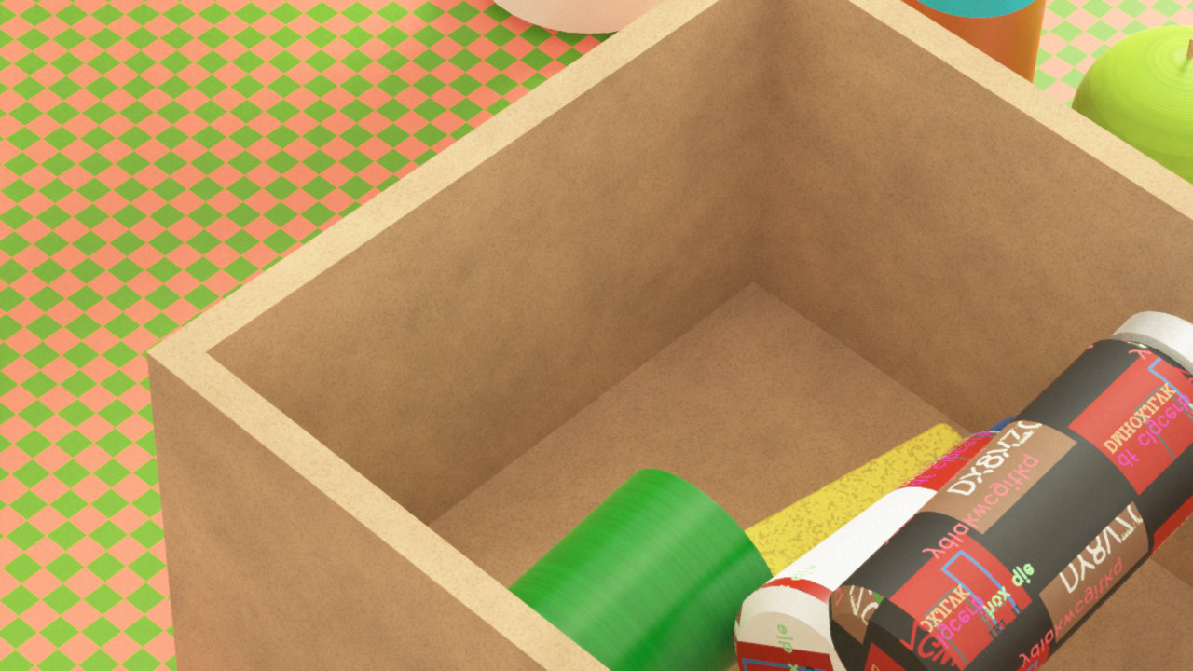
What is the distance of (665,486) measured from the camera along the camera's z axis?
118.8 cm

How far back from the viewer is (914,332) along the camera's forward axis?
52.62 inches

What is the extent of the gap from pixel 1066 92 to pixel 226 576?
471 mm

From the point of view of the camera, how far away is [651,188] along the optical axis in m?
1.29

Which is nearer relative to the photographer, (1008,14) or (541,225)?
(541,225)

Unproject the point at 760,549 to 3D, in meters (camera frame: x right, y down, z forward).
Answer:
(0.057, 0.075, 1.254)

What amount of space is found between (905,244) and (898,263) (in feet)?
0.04

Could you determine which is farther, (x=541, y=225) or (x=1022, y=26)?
(x=1022, y=26)

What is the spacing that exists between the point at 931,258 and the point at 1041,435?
0.20 metres

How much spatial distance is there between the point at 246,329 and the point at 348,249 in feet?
0.15

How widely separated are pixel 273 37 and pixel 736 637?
432 millimetres

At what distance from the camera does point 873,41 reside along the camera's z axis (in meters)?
1.26

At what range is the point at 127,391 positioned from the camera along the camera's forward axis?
4.438ft

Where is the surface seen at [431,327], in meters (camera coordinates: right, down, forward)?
(-0.057, -0.003, 1.233)

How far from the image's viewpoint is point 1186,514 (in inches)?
44.49

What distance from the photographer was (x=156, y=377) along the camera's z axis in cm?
114.1

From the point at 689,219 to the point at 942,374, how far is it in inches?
4.39

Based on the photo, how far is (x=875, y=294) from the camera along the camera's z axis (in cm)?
134.2

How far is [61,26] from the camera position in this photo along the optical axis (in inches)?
58.72

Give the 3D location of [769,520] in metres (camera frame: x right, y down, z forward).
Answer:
(0.061, 0.065, 1.263)
